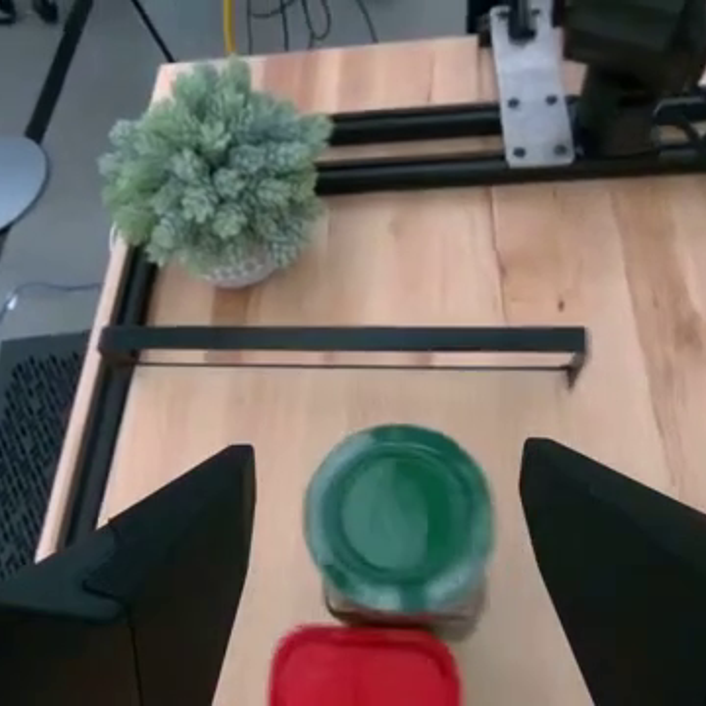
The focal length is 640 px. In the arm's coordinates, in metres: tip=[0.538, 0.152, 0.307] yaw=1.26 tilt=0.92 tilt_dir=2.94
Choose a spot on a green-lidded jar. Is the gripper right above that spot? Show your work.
Green-lidded jar: pixel (397, 510)
Going straight down, the gripper lands at: (411, 538)
Offset right in the image ≈ -0.002 m
Offset up in the image ≈ 0.007 m
Image right, in the arm's axes = (cos(yaw), sin(yaw)) = (cos(1.26), sin(1.26)) = (0.306, 0.952)
Image up, in the arm's axes = (-sin(yaw), cos(yaw)) = (-0.952, 0.306)
Move = offset right * image right + offset up * image up = -0.002 * (0.306, 0.952) + 0.007 * (-0.952, 0.306) = (-0.007, 0.000) m
Target = tip + move = (0.538, 0.152) + (-0.007, 0.000) = (0.531, 0.152) m
Distance to move = sqrt((-0.007)^2 + 0.000^2) = 0.007 m
Lined up (within 0.02 m)? 0.007 < 0.02, so yes
